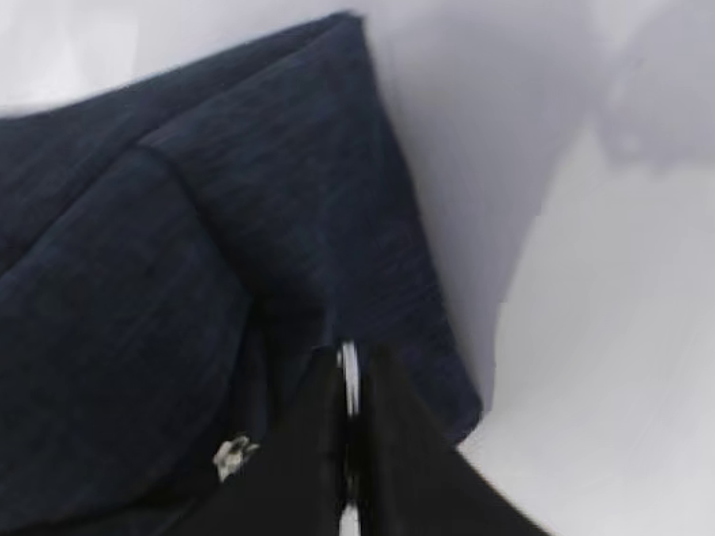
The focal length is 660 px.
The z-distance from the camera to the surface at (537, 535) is sixty-seven millimetres.
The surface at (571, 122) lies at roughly one hundred seventy-nine millimetres from the camera.
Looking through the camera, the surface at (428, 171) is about two hundred eighteen millimetres away.
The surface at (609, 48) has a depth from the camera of one hundred sixty-eight millimetres.
